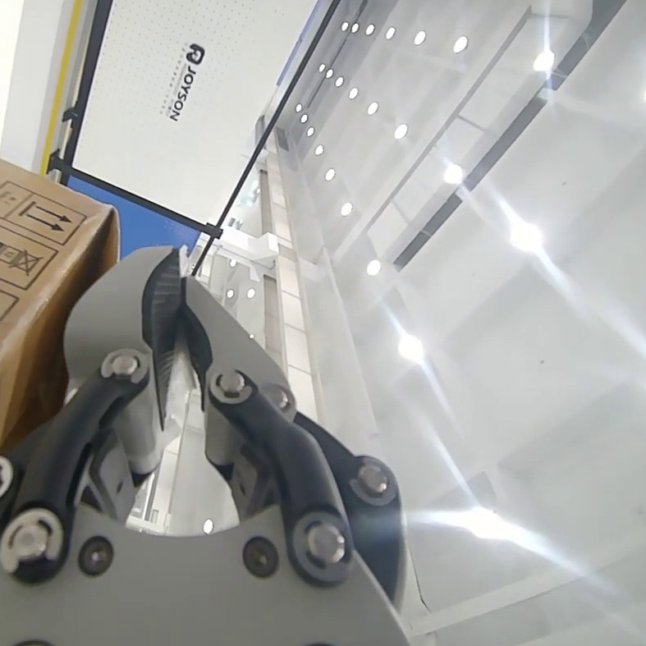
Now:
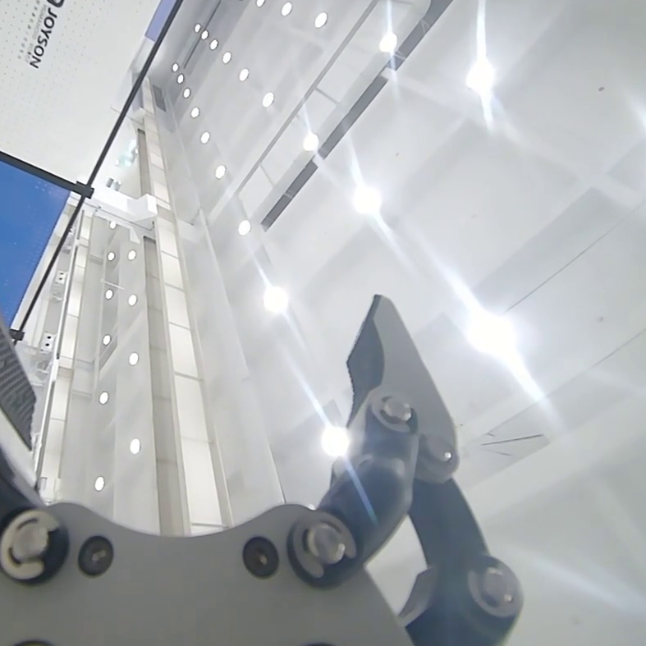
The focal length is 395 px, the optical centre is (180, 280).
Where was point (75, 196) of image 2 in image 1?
[204, 237]
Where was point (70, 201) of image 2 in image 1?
[199, 242]
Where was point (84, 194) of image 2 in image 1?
[213, 235]
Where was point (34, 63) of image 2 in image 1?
[173, 117]
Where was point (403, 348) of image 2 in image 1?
moved
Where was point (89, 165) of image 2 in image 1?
[219, 207]
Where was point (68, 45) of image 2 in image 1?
[203, 96]
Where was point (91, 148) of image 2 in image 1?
[221, 192]
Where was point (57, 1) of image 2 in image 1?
[196, 59]
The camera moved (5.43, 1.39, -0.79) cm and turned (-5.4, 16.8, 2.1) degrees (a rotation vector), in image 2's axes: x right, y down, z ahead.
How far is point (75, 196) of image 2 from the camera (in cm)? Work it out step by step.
In image 1: (204, 237)
Lens distortion: small
With the camera's turn undone = (204, 237) rotated by (5.4, -16.8, -2.1) degrees = (83, 198)
Disparity in x = 83 - 75 = 8 px, too small to triangulate
Depth: about 252.0 cm
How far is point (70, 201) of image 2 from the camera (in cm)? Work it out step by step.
In image 1: (199, 242)
Lens distortion: small
With the camera's turn undone = (199, 242) rotated by (5.4, -16.8, -2.1) degrees = (78, 203)
Disparity in x = 78 - 70 = 8 px, too small to triangulate
Depth: about 265.0 cm
